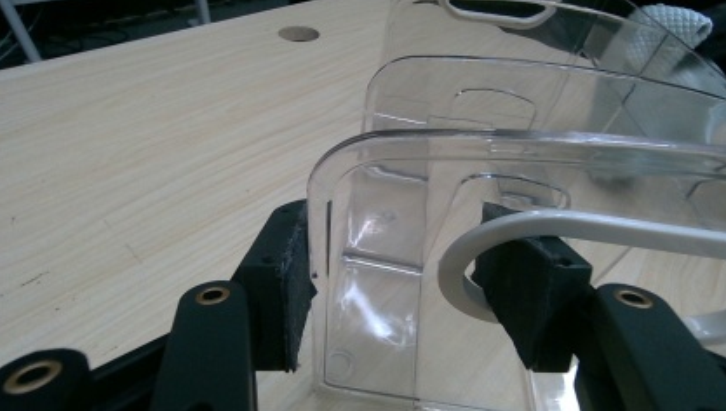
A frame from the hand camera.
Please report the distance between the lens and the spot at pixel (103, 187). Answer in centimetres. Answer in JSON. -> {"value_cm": 25.0}
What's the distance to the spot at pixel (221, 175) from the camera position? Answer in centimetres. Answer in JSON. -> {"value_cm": 26.8}
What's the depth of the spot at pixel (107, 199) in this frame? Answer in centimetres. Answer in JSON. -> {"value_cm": 24.3}
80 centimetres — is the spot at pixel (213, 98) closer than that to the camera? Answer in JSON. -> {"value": true}
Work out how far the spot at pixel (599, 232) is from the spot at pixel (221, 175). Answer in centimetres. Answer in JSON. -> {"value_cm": 24.1}
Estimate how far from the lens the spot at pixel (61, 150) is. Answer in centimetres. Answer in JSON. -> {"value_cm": 27.2}
